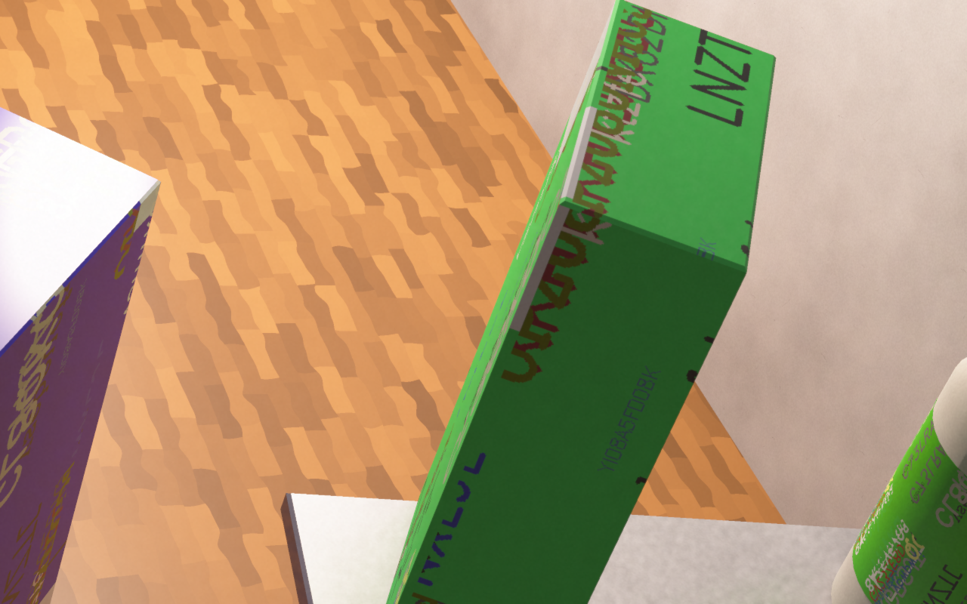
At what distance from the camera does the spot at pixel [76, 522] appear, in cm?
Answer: 75.9
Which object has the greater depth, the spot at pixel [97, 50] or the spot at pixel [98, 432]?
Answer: spot at pixel [97, 50]
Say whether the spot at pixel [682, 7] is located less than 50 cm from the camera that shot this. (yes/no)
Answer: No
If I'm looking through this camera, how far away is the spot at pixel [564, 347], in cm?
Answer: 42.8
